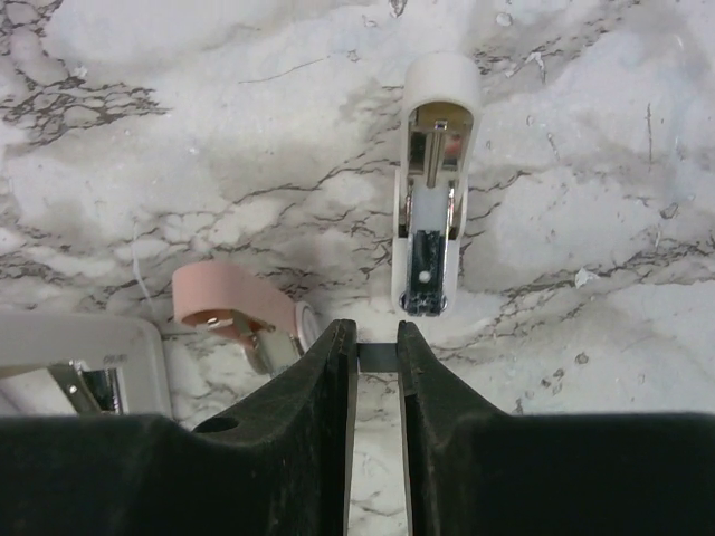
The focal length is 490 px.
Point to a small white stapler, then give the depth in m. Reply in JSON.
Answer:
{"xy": [429, 179], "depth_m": 0.172}

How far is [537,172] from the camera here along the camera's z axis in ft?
0.635

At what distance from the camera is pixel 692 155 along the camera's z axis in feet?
0.607

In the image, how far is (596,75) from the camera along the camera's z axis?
18.3cm

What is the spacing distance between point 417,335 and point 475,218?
0.295ft

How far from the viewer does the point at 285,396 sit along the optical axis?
88 mm

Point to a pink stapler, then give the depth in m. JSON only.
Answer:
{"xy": [236, 313], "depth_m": 0.156}

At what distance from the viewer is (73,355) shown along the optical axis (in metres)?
0.169

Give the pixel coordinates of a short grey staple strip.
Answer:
(377, 356)

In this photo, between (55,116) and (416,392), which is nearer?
(416,392)

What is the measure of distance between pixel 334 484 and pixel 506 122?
0.154 m

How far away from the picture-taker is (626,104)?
18.4 cm

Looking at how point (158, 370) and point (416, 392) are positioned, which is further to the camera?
point (158, 370)

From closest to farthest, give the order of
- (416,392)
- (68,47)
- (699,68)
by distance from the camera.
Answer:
(416,392) < (699,68) < (68,47)

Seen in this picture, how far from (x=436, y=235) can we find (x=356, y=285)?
0.150ft

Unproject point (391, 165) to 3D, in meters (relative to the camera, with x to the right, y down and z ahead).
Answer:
(0.014, -0.042, 0.200)

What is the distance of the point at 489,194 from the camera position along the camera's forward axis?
0.198 metres

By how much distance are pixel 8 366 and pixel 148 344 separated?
0.249 feet

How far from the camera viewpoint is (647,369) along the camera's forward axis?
0.205m

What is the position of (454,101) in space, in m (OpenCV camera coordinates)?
(0.026, -0.044, 0.126)
